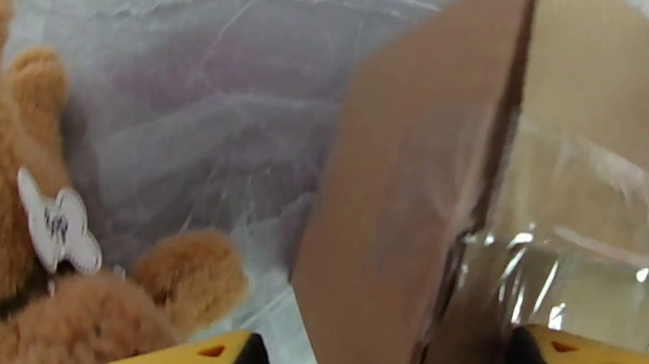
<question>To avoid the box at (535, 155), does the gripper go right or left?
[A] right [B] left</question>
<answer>B</answer>
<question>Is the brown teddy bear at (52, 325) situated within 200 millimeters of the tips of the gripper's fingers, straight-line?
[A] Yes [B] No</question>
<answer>A</answer>
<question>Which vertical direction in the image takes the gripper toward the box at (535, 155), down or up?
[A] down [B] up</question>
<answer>B</answer>
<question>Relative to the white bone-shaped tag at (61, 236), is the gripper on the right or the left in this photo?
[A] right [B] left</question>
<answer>A</answer>
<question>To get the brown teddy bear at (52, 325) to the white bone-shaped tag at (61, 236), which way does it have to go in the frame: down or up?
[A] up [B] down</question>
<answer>A</answer>
